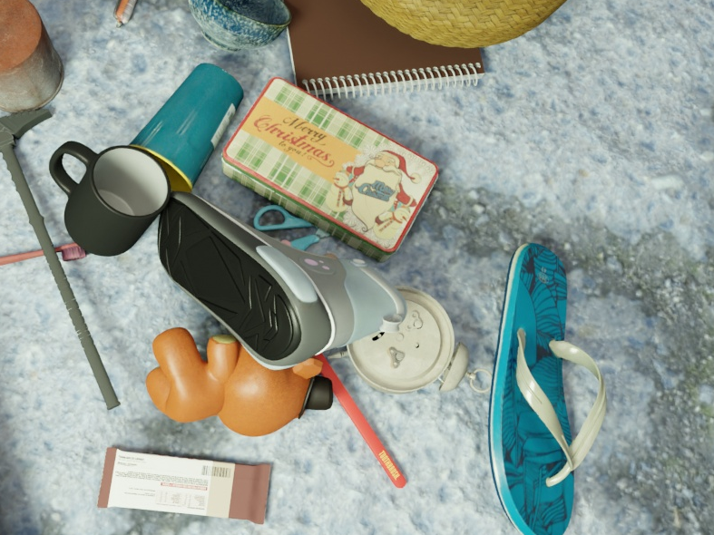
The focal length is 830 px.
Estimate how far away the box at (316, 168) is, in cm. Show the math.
Opposite edges: (241, 120), (416, 217)
True size across the line of sight ≈ 20.7 cm
Size in the image = √((416 - 241)² + (217 - 120)²) = 200 px
Depth = focal length × true size / size in the image = 830 × 20.7 / 200 = 85.9 cm
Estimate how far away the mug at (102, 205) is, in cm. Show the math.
Opposite edges: (51, 176), (167, 176)
True size across the line of sight ≈ 11.1 cm
Size in the image = 167 - 51 = 116 px
Depth = focal length × true size / size in the image = 830 × 11.1 / 116 = 79.4 cm
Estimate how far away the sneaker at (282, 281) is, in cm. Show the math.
Opposite edges: (158, 218), (404, 317)
True size across the line of sight ≈ 25.4 cm
Size in the image = √((404 - 158)² + (317 - 218)²) = 265 px
Depth = focal length × true size / size in the image = 830 × 25.4 / 265 = 79.6 cm
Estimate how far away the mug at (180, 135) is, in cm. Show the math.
Opposite edges: (236, 79), (162, 165)
True size across the line of sight ≈ 11.6 cm
Size in the image = √((236 - 162)² + (165 - 79)²) = 113 px
Depth = focal length × true size / size in the image = 830 × 11.6 / 113 = 85.2 cm
